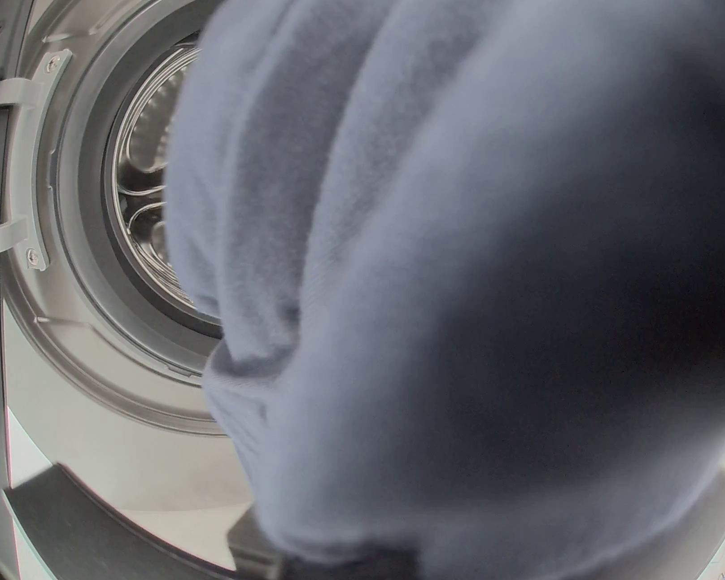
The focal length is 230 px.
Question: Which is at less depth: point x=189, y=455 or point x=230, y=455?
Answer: Point x=189, y=455 and point x=230, y=455 differ in depth, and the closer of them is point x=189, y=455.

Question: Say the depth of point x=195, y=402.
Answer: In this image, the depth of point x=195, y=402 is roughly 16.1 cm.

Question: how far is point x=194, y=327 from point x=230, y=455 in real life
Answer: Straight-line distance, point x=230, y=455 to point x=194, y=327: 14.8 cm.

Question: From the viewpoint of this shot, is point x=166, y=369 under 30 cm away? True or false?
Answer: true

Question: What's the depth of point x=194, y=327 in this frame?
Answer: The depth of point x=194, y=327 is 18.5 cm.

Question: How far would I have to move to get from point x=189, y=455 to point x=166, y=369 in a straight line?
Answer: In the real scene, point x=189, y=455 and point x=166, y=369 are separated by 12.1 cm, point to point.

